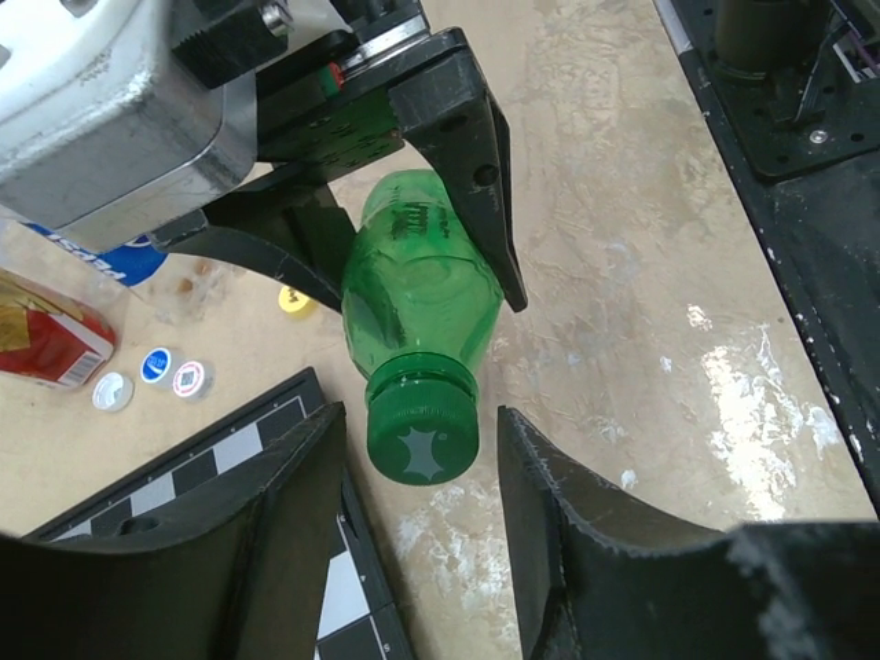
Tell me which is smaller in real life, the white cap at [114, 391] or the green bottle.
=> the white cap
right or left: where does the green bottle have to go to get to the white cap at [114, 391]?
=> left
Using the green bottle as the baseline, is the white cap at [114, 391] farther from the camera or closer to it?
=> farther
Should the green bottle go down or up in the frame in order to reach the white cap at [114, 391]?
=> down
